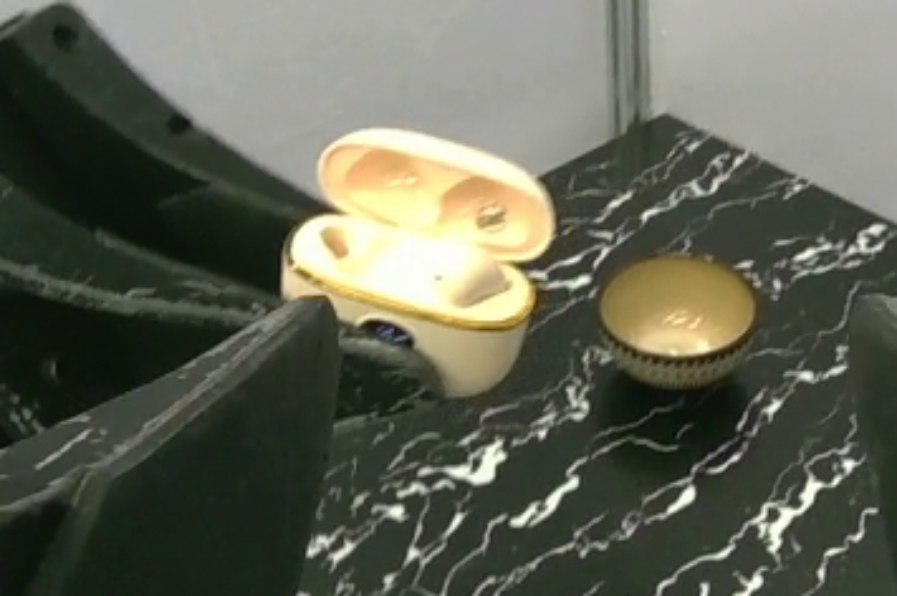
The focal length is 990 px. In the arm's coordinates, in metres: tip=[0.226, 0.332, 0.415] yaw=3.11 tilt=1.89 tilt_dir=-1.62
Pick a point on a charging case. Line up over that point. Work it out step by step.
Charging case: pixel (438, 223)
Where the gripper would land: below the picture
Gap right in the picture ≈ -0.035 m
Gap up in the picture ≈ 0.068 m
Picture right, in the arm's axes = (cos(yaw), sin(yaw)) = (cos(3.11), sin(3.11)) = (-1.000, 0.032)
Picture up, in the arm's axes = (-sin(yaw), cos(yaw)) = (-0.032, -1.000)
Move = gap right × picture right + gap up × picture up = -0.035 × (-1.000, 0.032) + 0.068 × (-0.032, -1.000) = (0.033, -0.069) m
Target = tip + move = (0.226, 0.332) + (0.033, -0.069) = (0.259, 0.263) m
Distance to move = √(0.033² + (-0.069)²) = 0.076 m
Already lined up (within 0.02 m)? 0.076 ≥ 0.02, so no
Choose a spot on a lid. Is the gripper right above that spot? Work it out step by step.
Lid: pixel (415, 180)
Where the gripper would land: below the picture
Gap right in the picture ≈ -0.039 m
Gap up in the picture ≈ 0.069 m
Picture right, in the arm's axes = (cos(yaw), sin(yaw)) = (cos(3.11), sin(3.11)) = (-1.000, 0.032)
Picture up, in the arm's axes = (-sin(yaw), cos(yaw)) = (-0.032, -1.000)
Move = gap right × picture right + gap up × picture up = -0.039 × (-1.000, 0.032) + 0.069 × (-0.032, -1.000) = (0.037, -0.070) m
Target = tip + move = (0.226, 0.332) + (0.037, -0.070) = (0.263, 0.262) m
Distance to move = √(0.037² + (-0.070)²) = 0.079 m
Lined up (within 0.02 m)? 0.079 ≥ 0.02, so no
